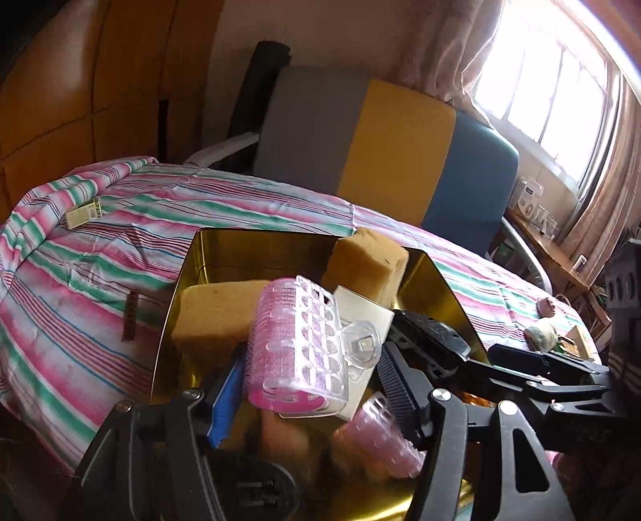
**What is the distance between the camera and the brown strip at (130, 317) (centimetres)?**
~19.5 centimetres

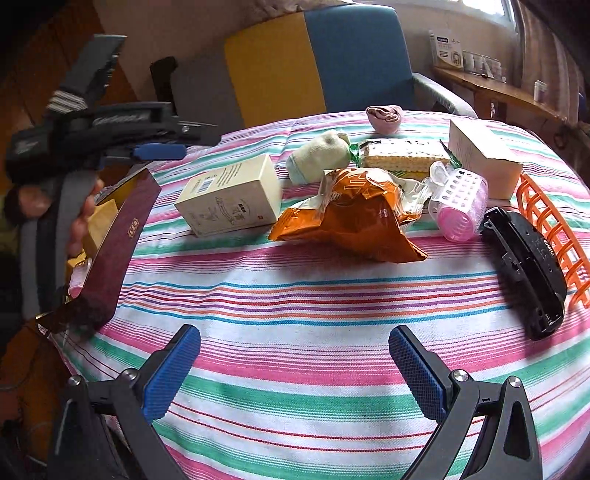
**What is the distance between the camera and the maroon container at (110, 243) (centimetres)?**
~21.5 centimetres

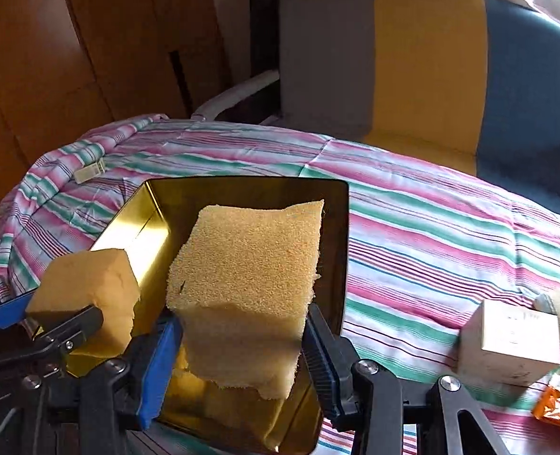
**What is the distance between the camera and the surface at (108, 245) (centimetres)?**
~30.6 centimetres

